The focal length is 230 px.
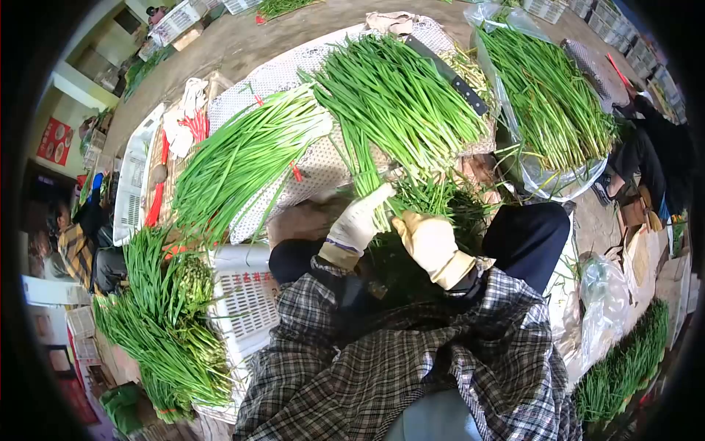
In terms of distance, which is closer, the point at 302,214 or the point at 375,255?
the point at 375,255

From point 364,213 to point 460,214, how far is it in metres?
0.395

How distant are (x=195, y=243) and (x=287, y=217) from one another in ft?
1.178

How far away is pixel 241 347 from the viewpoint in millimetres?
470

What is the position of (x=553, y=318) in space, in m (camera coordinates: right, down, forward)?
(0.819, 0.414, 0.647)

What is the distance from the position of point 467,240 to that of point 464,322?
0.371m

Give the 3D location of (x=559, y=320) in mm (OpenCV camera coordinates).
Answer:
(853, 423, 632)

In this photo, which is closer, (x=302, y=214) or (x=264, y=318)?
(x=264, y=318)

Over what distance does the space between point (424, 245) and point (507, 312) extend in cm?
16.7

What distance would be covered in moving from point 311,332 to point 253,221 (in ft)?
0.948

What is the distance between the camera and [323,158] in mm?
442

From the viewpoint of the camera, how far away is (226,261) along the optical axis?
543mm

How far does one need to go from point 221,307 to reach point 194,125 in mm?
525

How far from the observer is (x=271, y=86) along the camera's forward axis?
50.3 cm

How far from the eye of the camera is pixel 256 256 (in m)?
0.713

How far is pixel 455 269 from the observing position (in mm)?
319

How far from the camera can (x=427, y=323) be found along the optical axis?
0.356 meters

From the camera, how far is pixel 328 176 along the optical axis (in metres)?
0.438

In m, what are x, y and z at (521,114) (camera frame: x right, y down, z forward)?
(0.399, -0.273, 0.415)

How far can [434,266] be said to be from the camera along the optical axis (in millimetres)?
333
